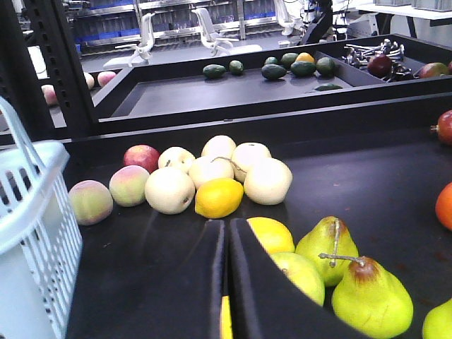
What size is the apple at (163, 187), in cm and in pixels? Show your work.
True span ≈ 8.5 cm
Endpoints: (147, 179), (191, 201)
Apparent span = √((191 - 147)² + (201 - 179)²) = 49 px
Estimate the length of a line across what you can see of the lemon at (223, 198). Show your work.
True span ≈ 7.9 cm
Endpoints: (195, 198), (241, 198)
Apparent span = 241 - 195 = 46 px
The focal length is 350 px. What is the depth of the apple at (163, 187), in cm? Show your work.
Depth = focal length · true span / apparent span = 350 · 8.5 / 49 = 60.7 cm
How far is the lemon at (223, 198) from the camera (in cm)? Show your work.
Depth = focal length · true span / apparent span = 350 · 7.9 / 46 = 60.1 cm
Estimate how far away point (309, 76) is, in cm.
136.2
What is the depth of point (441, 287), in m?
0.42
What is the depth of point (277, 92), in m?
1.23
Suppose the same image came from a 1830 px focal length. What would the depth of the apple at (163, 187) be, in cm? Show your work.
Depth = focal length · true span / apparent span = 1830 · 8.5 / 49 = 317.4 cm
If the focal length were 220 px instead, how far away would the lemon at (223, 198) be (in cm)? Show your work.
Depth = focal length · true span / apparent span = 220 · 7.9 / 46 = 37.8 cm
